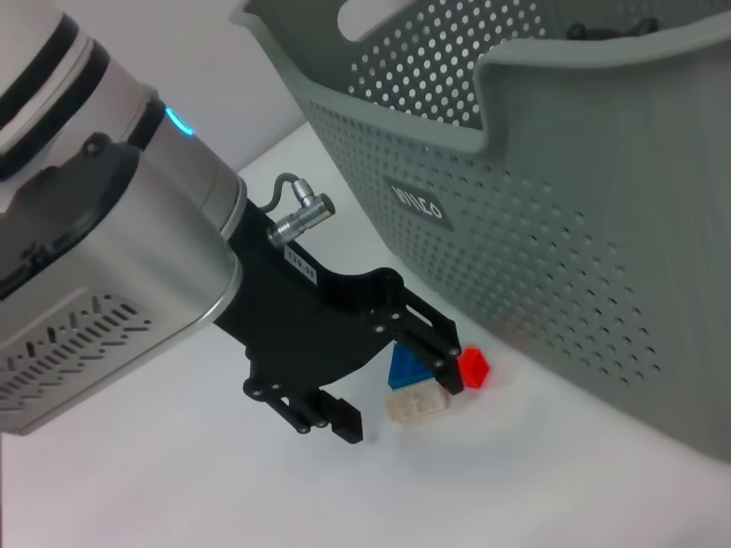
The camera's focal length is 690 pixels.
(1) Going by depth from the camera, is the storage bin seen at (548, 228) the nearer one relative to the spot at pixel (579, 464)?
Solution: yep
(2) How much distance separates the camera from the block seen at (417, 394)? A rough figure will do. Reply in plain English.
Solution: 38 centimetres.
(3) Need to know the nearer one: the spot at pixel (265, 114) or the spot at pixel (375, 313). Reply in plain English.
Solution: That would be the spot at pixel (375, 313).
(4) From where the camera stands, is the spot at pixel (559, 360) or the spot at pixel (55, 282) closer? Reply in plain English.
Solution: The spot at pixel (55, 282) is in front.
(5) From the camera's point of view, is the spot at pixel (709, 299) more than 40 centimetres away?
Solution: nope
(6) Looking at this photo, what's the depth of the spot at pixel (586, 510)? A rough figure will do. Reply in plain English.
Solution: Around 29 centimetres.
